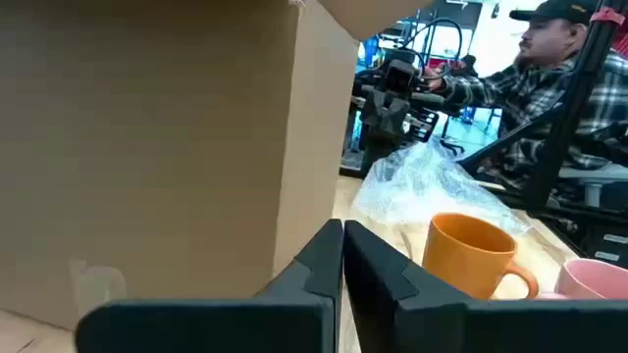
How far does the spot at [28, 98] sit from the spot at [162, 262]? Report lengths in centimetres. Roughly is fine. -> The vector from the spot at [162, 262] to the spot at [28, 98] has a length of 14 cm.
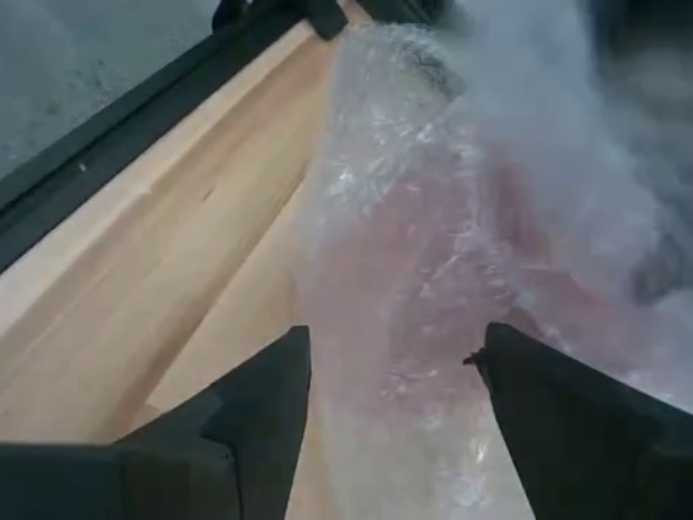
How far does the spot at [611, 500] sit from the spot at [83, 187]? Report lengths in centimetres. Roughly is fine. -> The vector from the spot at [83, 187] to the spot at [611, 500] has a length of 16 cm.
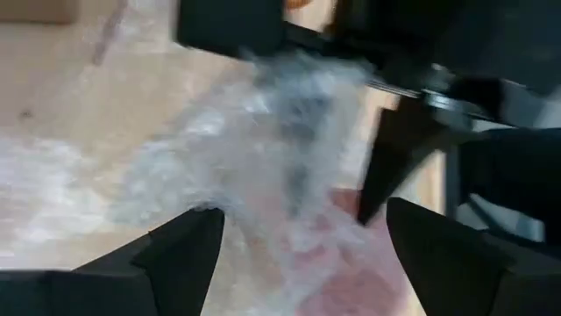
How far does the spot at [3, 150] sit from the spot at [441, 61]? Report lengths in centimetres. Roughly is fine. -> The vector from the spot at [441, 61] to the spot at [3, 150] has a length of 30 cm.
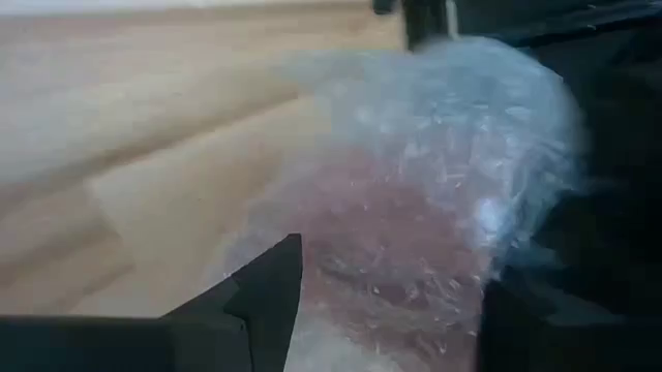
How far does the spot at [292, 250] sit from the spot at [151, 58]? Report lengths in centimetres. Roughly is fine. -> The vector from the spot at [151, 58] to the spot at [292, 250] has a length of 8 cm.
